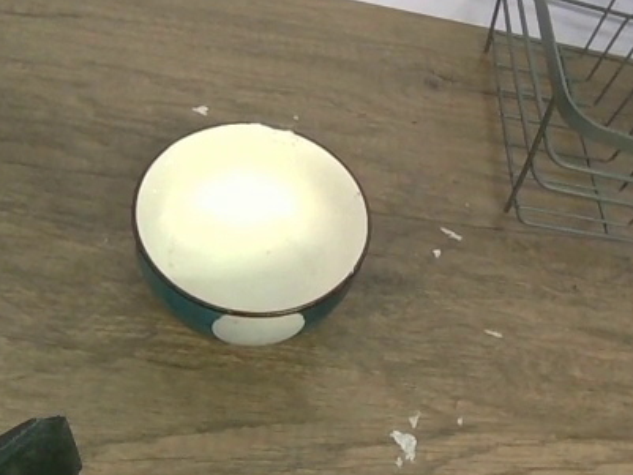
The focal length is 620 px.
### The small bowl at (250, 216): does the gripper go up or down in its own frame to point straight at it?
Down.

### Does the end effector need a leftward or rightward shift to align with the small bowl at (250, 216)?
Left.

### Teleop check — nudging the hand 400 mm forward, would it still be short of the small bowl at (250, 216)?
No.

